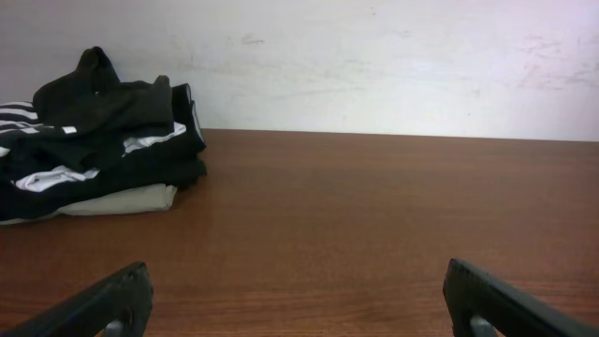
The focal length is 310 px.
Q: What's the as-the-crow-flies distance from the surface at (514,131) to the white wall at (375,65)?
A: about 35.8 centimeters
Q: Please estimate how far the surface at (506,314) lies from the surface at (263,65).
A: about 55.8 centimeters
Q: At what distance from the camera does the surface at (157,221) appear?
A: about 36.7 centimeters
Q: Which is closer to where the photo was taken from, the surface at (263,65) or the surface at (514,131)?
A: the surface at (263,65)
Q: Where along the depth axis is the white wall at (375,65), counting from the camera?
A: about 57.6 centimeters
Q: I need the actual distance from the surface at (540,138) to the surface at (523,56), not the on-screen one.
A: about 20.4 centimeters
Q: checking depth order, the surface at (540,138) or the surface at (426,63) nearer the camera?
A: the surface at (426,63)
